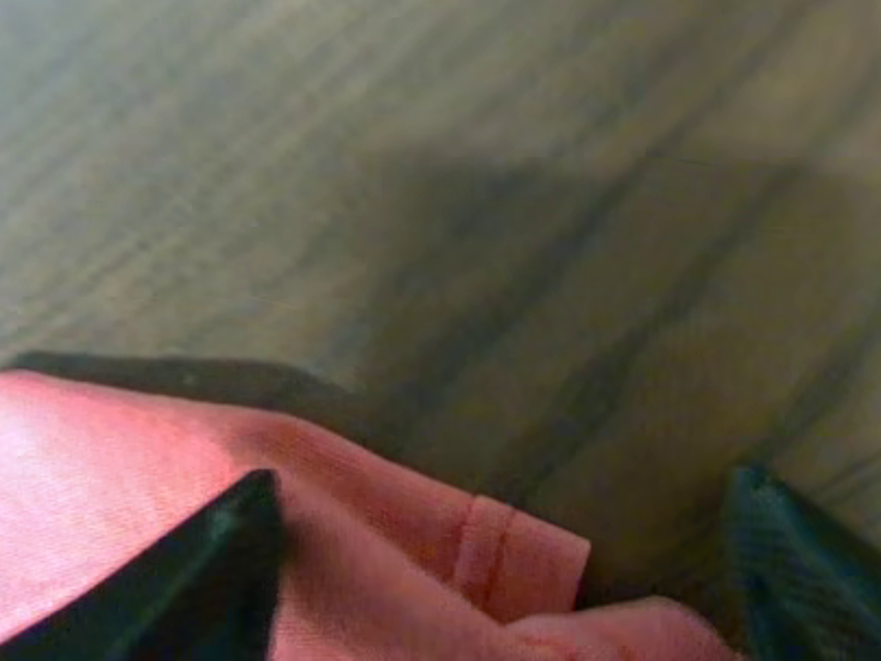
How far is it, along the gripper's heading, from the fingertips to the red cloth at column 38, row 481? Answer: 19 millimeters
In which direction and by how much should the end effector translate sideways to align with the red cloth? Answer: Left 77 millimeters
